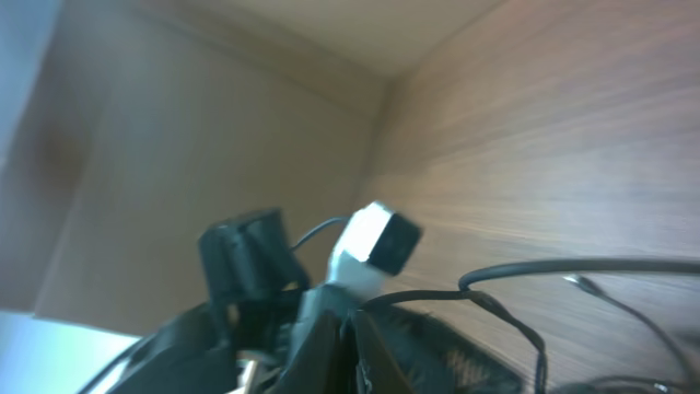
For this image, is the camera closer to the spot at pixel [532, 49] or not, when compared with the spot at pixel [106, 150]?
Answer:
Yes.
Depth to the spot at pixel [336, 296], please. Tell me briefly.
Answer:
Close to 18.6 cm.
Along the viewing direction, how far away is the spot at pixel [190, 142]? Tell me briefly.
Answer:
That's 79.9 cm.
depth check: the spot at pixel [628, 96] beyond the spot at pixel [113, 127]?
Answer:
No.
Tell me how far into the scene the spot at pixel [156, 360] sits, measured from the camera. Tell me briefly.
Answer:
Looks like 24.1 cm.
